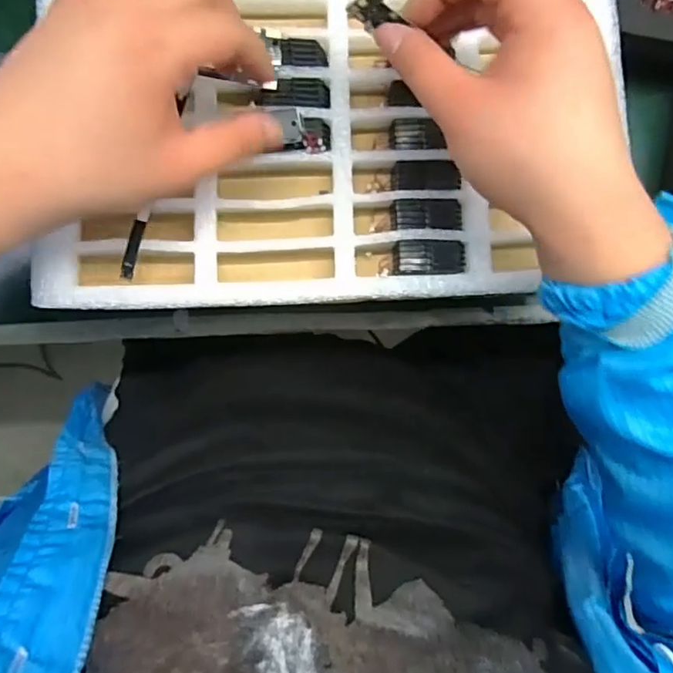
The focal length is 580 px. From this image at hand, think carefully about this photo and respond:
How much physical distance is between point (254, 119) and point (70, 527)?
212 mm

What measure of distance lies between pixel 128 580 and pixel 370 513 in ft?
0.427

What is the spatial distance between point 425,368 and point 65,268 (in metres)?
0.388

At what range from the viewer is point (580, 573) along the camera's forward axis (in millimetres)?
372

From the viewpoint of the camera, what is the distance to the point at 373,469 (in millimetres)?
369

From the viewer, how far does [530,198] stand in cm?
23.7

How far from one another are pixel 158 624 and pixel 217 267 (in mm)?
172

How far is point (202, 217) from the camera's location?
0.313 meters

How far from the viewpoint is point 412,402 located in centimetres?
48.5

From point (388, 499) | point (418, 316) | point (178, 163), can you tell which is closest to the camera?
point (178, 163)

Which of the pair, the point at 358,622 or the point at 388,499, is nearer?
the point at 358,622

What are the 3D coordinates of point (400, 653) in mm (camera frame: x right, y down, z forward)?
(26, 130, 268)

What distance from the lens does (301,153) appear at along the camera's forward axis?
31.5 centimetres

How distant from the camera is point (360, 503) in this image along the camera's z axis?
0.342m

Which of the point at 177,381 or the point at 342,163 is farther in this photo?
the point at 177,381

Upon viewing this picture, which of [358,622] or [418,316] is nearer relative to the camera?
[358,622]

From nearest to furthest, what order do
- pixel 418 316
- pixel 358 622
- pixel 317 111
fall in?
pixel 358 622, pixel 317 111, pixel 418 316

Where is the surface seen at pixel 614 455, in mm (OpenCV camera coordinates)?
(135, 55, 297)

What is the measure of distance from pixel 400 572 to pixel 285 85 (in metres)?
0.265

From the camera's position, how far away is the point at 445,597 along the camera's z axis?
29.8cm

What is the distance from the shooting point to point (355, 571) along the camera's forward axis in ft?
0.962

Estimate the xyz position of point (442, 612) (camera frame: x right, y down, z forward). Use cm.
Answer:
(4.8, 12.3, 29.0)

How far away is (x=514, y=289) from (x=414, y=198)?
7.6cm
